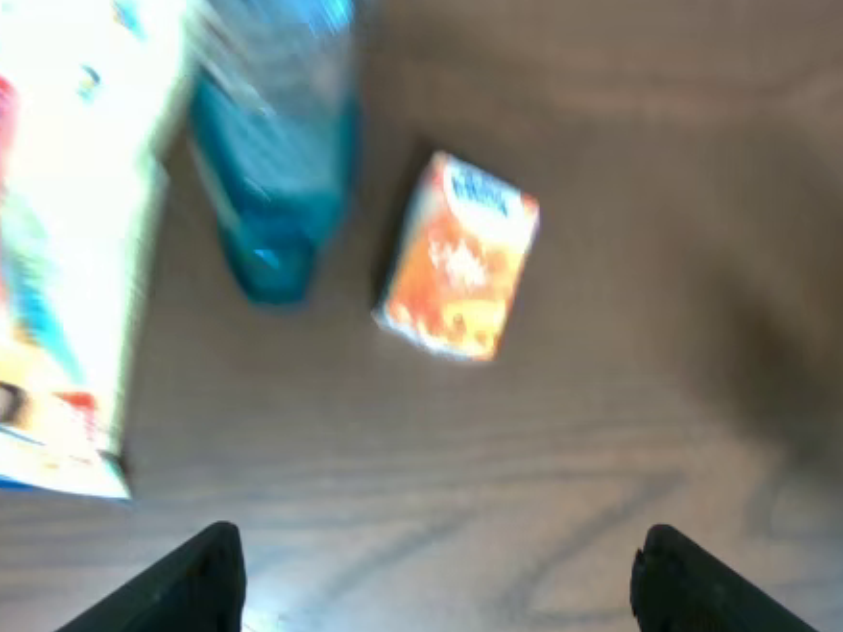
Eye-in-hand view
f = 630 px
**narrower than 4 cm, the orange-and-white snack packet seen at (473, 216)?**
No

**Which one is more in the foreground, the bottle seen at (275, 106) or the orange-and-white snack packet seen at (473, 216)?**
bottle

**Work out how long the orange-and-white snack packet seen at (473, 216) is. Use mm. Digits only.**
81

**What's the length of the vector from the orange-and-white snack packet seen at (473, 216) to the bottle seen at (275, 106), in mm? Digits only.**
138

